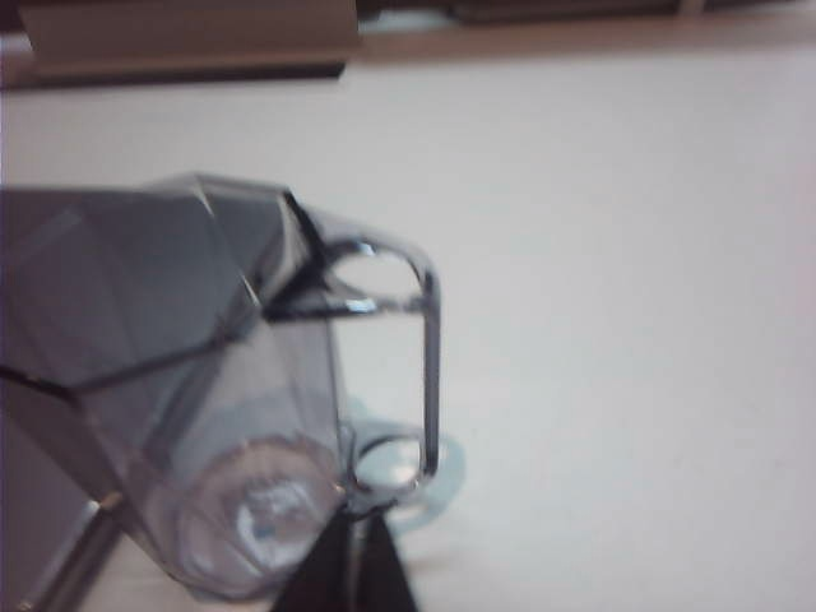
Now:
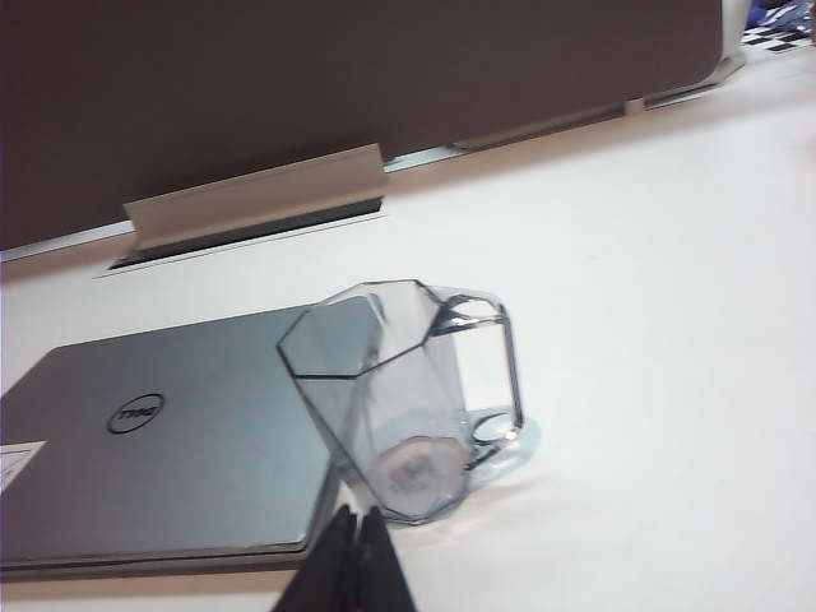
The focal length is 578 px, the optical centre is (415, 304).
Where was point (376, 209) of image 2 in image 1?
[333, 75]
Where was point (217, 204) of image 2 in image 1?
[135, 32]
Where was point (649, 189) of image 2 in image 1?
[695, 115]
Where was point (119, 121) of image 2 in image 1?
out of view
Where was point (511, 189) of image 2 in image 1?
[513, 82]
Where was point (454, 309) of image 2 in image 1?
[336, 269]
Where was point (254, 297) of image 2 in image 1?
[137, 163]
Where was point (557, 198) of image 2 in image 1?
[571, 105]
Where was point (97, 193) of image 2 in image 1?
out of view
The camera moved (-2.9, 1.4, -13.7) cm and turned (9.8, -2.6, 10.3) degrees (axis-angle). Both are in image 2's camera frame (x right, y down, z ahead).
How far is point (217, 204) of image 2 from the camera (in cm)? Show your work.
Same point in image 1: (135, 32)
Lens distortion: small
Without the rotation = (135, 32) rotated by (-9.8, 2.6, -10.3) degrees = (149, 195)
Shift in x = 149 - 217 = -68 px
Pixels from centre = 149 - 415 = -266 px
Depth = (focal length · move right - pixels from centre · move ahead) / shift = (578 · (-2.9) - (-266) · (-13.7)) / (-68) = (-1676.2 - 3644.2) / (-68) = -5320.4 / (-68) = 78.2 cm
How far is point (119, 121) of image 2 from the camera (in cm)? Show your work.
Same point in image 1: out of view, so can't triangulate
Depth ≈ 76.9 cm
